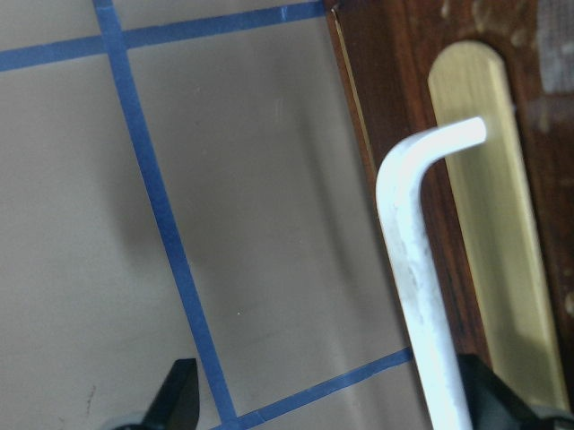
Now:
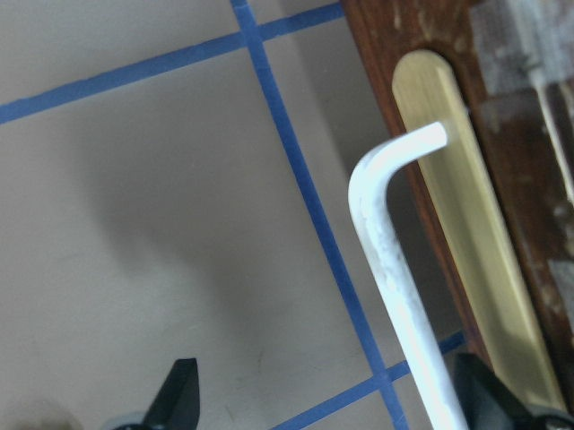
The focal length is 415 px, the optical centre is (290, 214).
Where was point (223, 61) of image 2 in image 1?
[77, 66]
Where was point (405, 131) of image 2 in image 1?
moved
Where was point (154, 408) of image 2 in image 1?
on the gripper
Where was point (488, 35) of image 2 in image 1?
moved
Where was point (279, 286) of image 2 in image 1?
[119, 321]
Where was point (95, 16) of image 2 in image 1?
out of view
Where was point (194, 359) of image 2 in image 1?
on the gripper
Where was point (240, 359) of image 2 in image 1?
[65, 399]
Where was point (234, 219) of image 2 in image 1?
[72, 244]
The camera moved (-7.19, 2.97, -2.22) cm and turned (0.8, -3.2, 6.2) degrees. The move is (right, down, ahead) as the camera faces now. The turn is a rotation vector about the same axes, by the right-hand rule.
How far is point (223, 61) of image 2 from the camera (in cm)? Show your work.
Same point in image 1: (77, 66)
Lens distortion: small
Corrected for the turn = (77, 66) rotated by (-0.8, 3.2, -6.2) degrees = (93, 98)
Shift in x = 93 - 223 = -130 px
Pixels from centre = 93 - 290 = -197 px
Depth = (focal length × move right - pixels from centre × move ahead) / shift = (415 × (-7.19) - (-197) × (-2.22)) / (-130) = (-2983.85 - 437.34) / (-130) = -3421.19 / (-130) = 26.3 cm
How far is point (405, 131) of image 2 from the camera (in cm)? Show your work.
Same point in image 1: it moved, so can't triangulate
Estimated depth ≈ 15.5 cm
